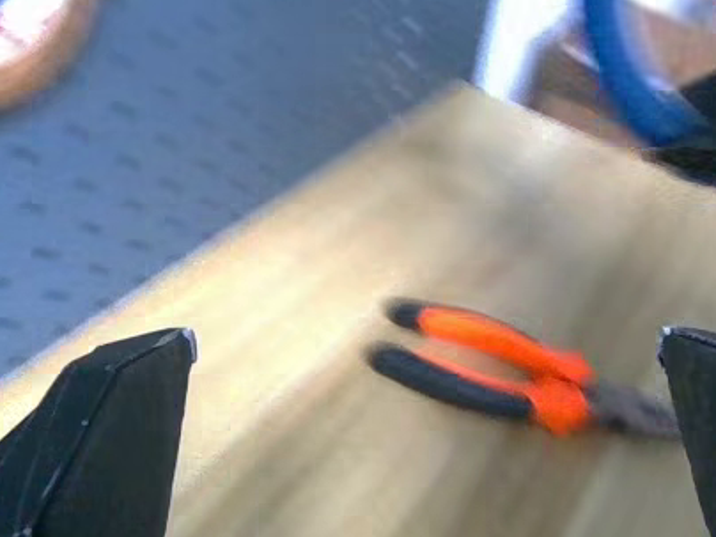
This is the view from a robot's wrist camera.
The z-distance from the camera to point (325,282) is 38.3 centimetres.
The camera is separated from point (261,399) by 31.8 centimetres.
Point (305,103) has a depth from the camera of 39.7 centimetres.
In this image, the depth of point (275,217) is roughly 41.7 centimetres.
Compared with point (458,516), point (484,249) is farther from the lens by 13.9 centimetres.
The straight-line distance between point (325,282) and point (261,399) is 8.7 centimetres.
Between point (275,217) and point (484,249), the distance is 12.7 centimetres.
distance from point (305,103) to point (458,516) is roughly 23.6 centimetres
